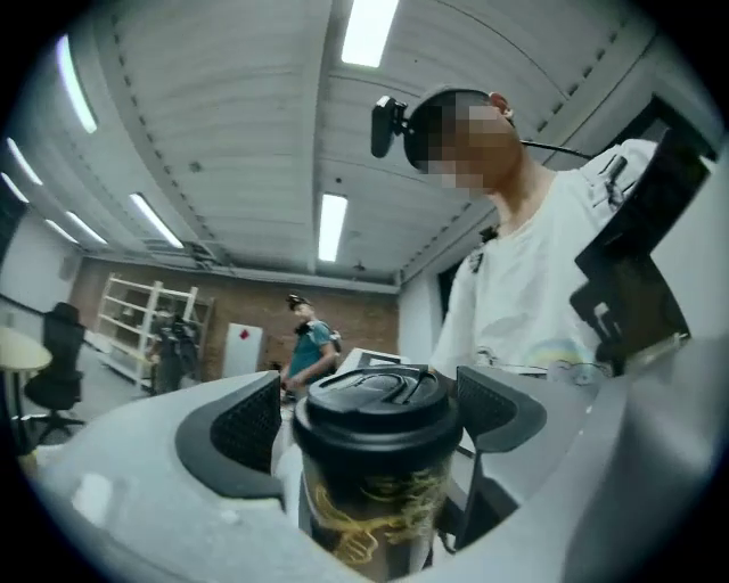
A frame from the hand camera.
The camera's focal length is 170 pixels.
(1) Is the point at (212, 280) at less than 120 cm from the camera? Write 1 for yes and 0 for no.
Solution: 0
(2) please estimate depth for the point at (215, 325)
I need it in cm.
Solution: 260.2 cm
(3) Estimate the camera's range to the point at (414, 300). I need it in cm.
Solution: 296.5 cm
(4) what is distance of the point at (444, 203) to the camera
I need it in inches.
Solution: 67.5 in
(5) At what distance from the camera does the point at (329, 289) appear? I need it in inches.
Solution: 133.9 in
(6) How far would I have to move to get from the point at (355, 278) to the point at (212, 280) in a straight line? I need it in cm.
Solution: 298.8 cm
